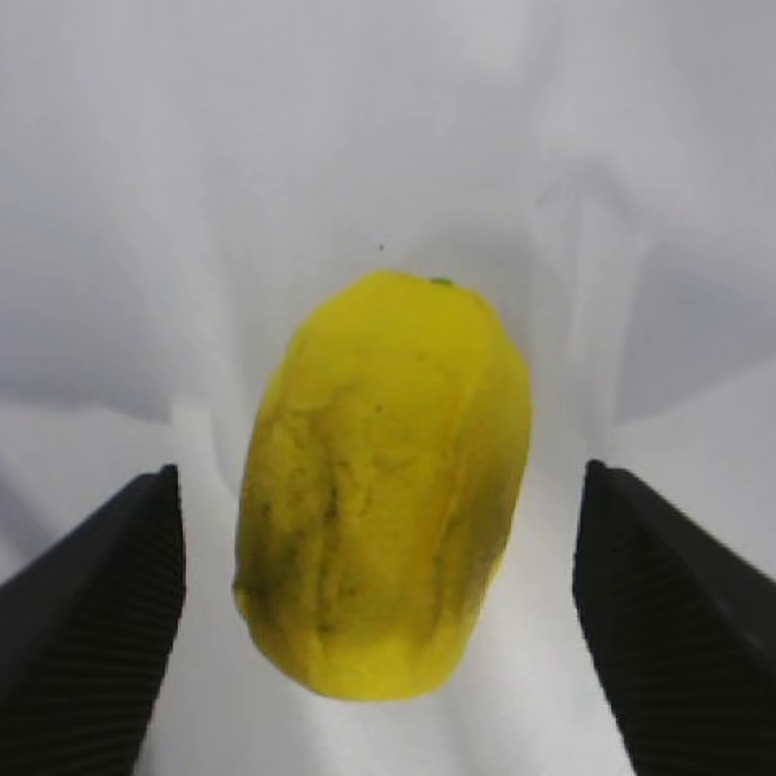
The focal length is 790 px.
Edge to edge, how wide is the lemon?
[A] 4 centimetres [B] 2 centimetres
=> [A]
Next: overall length of the lemon.
[A] 27 centimetres [B] 6 centimetres [C] 3 centimetres [D] 13 centimetres
=> [B]
What's the distance from my viewpoint to the lemon?
[A] 5 centimetres [B] 11 centimetres
=> [B]
